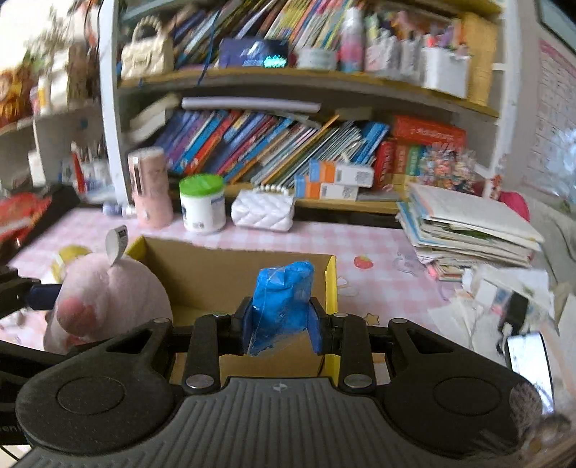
Prompt: Is the spot at pixel (206, 370) nearer the camera than the spot at pixel (337, 225) is? Reply YES or NO.
Response: YES

Prompt: Hey, which is nearer the camera, the spot at pixel (465, 183) or the spot at pixel (193, 336)?
Response: the spot at pixel (193, 336)

Prompt: distance camera the spot at pixel (199, 141)
Response: 61.3 cm

Prompt: distance camera the spot at pixel (242, 108)
Response: 55.4 cm

Prompt: Camera distance of the spot at pixel (487, 184)?
Response: 52.3 cm

Prompt: How far is the spot at pixel (487, 184) located from the spot at pixel (206, 370)?
Response: 74.0 cm

